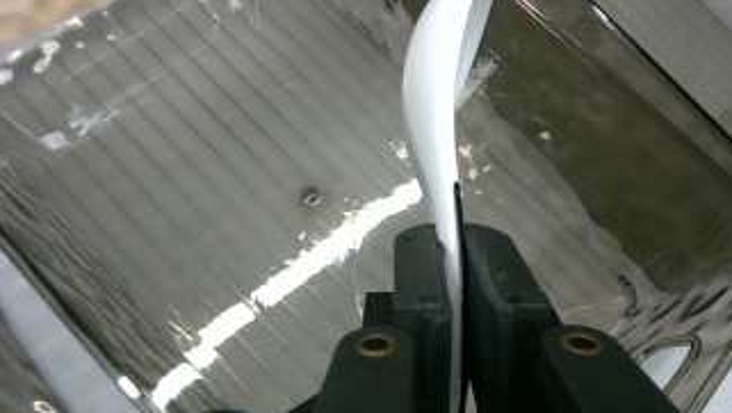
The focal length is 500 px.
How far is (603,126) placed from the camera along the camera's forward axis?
171 millimetres

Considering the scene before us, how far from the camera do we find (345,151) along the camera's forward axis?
0.713 ft

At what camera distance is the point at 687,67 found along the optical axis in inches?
9.83

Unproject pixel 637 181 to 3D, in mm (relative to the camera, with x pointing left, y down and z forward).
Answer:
(-99, -9, 172)

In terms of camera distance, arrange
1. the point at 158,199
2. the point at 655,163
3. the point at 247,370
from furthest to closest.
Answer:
the point at 158,199 → the point at 247,370 → the point at 655,163

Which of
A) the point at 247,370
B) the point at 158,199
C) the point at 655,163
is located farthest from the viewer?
the point at 158,199

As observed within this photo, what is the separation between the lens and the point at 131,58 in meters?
0.23

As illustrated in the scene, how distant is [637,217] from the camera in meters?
0.18

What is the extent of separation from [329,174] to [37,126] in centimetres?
11.8

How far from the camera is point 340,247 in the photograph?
0.662ft

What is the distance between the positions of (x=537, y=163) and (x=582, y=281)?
55 mm

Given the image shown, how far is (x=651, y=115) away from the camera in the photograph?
0.493 ft

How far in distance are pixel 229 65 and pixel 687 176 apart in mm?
189

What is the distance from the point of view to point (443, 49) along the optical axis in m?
0.09

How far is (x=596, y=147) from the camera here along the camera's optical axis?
0.593 feet

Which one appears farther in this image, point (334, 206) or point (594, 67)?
point (334, 206)

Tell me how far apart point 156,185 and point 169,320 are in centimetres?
5.5

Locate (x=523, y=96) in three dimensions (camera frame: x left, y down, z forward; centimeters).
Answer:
(-6.5, -4.5, 20.1)

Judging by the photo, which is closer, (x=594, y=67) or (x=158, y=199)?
(x=594, y=67)

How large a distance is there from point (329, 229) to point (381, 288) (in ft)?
0.11

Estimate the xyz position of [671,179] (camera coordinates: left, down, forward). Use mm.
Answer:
(-102, -9, 157)

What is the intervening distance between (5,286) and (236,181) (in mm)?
88

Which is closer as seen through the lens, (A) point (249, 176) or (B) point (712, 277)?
(B) point (712, 277)
